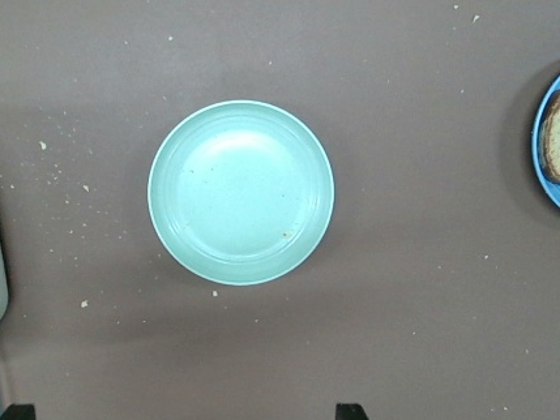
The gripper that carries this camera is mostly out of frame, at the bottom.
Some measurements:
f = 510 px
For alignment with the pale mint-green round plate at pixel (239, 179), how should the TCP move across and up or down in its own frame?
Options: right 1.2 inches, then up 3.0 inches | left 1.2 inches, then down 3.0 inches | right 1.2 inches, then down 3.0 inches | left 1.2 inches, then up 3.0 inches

right 1.2 inches, then up 3.0 inches

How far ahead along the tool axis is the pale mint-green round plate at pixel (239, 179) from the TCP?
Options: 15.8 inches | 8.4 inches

15.8 inches

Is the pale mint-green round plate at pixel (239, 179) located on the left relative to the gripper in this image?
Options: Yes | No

No

